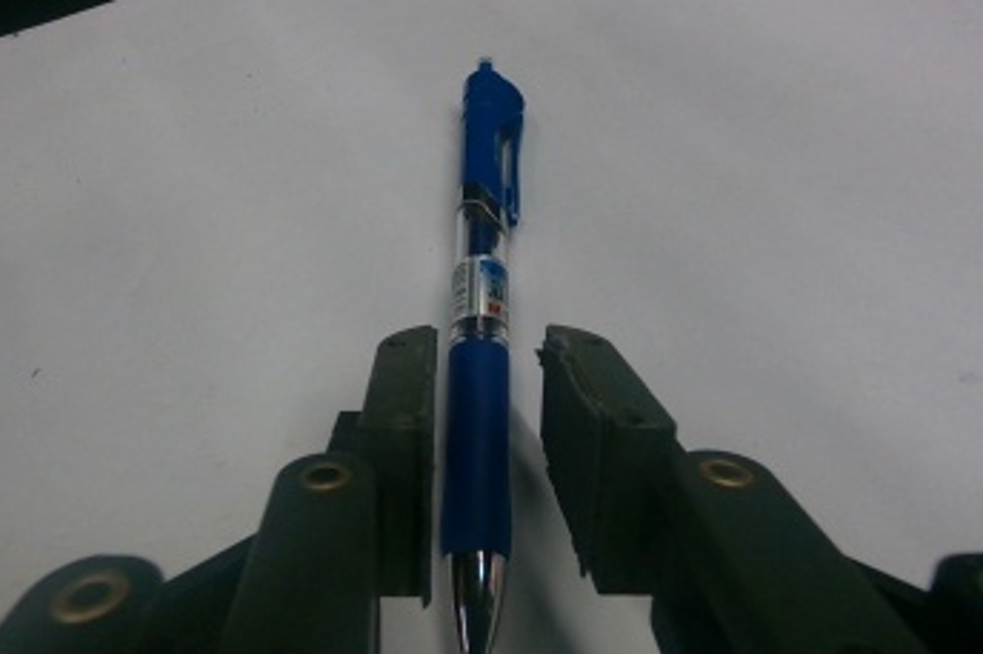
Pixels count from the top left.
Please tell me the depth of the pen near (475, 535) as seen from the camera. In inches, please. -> About 3.3 inches
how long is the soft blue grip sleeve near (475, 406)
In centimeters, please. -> About 3.3 centimeters
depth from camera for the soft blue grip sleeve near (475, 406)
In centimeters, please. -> About 9.4 centimeters
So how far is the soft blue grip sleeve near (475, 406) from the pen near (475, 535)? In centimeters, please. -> About 1.9 centimeters
